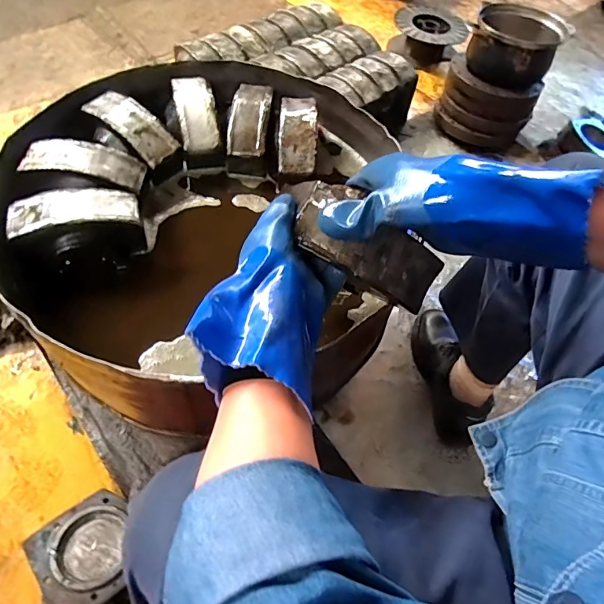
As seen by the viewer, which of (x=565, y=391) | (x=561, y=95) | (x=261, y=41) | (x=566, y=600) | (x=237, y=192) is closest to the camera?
(x=566, y=600)

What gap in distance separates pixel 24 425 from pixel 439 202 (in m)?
0.856

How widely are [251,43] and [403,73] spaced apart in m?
0.430

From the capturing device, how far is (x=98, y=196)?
23.42 inches

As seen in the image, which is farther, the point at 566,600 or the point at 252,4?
the point at 252,4

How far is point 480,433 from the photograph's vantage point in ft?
1.451

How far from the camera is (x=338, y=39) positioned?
1.283m

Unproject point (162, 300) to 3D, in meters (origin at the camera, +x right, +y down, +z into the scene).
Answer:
(-0.197, -0.002, 0.629)

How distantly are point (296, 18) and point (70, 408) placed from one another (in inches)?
47.89

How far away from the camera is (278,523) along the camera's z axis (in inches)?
9.28

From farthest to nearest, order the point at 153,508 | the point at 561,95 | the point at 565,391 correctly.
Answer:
1. the point at 561,95
2. the point at 565,391
3. the point at 153,508

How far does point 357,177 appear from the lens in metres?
0.436

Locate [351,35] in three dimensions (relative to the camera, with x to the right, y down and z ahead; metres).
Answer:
(0.143, -0.769, 1.290)

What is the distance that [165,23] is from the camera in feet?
5.166

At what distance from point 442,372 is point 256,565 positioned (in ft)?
2.249

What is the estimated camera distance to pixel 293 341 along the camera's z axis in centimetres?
32.9

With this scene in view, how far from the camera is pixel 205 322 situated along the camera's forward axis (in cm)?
30.6

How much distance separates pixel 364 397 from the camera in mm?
884

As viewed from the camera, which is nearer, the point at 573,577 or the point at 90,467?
the point at 573,577

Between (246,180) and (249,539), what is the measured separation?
1.966 feet

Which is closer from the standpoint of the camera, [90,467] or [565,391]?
[565,391]

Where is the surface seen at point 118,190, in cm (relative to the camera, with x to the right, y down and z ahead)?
(-25.4, -15.6, 62.1)

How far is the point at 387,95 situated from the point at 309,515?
1232 mm
